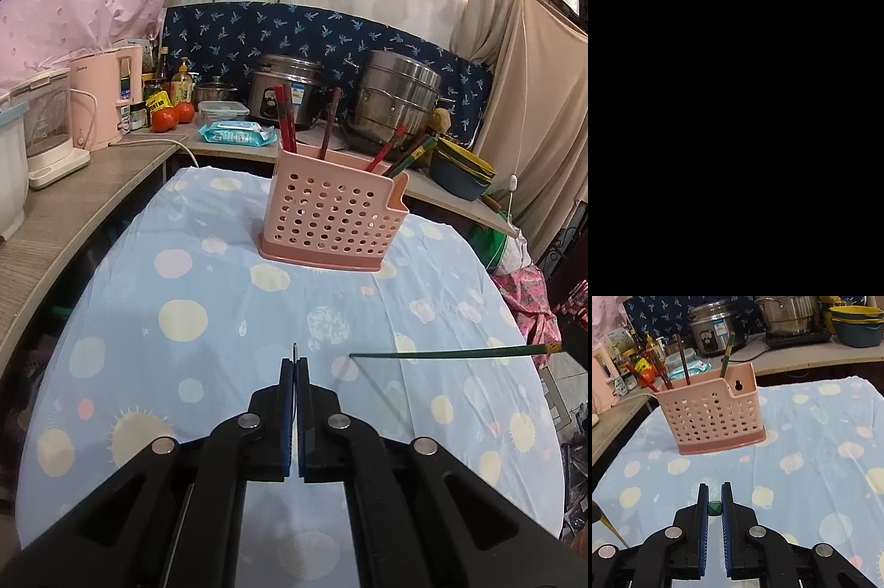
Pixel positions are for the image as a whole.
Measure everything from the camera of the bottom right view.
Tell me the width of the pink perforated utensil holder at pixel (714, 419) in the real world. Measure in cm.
17.8 centimeters
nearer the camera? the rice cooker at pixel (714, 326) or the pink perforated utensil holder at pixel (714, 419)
the pink perforated utensil holder
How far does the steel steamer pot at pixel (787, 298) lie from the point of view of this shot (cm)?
65.9 centimeters
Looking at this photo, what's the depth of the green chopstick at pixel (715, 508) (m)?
0.119 meters
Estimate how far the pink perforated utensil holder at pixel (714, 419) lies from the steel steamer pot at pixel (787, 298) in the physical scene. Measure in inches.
24.6 inches
